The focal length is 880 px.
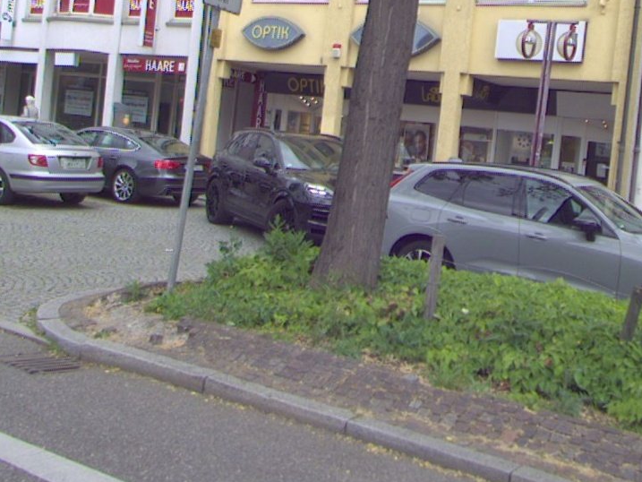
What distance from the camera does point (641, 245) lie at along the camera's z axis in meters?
8.79

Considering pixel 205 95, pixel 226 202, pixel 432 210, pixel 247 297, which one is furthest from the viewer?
pixel 205 95

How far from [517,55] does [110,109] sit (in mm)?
12559

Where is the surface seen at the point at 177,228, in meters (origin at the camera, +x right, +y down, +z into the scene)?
(-2.28, -0.22, 14.59)

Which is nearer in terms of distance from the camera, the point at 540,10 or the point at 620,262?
the point at 620,262

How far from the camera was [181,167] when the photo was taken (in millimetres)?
17250

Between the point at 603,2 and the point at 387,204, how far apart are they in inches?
459

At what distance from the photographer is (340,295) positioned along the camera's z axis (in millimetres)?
6964

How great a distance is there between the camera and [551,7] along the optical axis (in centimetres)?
1781

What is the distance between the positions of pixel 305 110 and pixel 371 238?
18482mm

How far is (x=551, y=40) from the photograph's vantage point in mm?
15485

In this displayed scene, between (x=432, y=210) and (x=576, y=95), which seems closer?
(x=432, y=210)

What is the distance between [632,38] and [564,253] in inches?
364

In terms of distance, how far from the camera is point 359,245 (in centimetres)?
732

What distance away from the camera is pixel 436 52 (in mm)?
19388

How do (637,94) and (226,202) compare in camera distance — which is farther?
(637,94)

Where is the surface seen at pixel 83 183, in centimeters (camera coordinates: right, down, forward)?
(-398, -97, 1538)

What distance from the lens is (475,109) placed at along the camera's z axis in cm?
2154

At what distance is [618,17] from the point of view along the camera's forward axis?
17.0m

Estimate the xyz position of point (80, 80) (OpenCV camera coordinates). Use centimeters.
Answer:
(-868, -566, 3273)

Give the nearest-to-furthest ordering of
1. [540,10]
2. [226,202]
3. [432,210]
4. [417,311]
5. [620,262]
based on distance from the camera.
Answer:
1. [417,311]
2. [620,262]
3. [432,210]
4. [226,202]
5. [540,10]

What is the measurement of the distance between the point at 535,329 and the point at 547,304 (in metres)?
0.45

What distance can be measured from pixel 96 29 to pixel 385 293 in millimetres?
20620
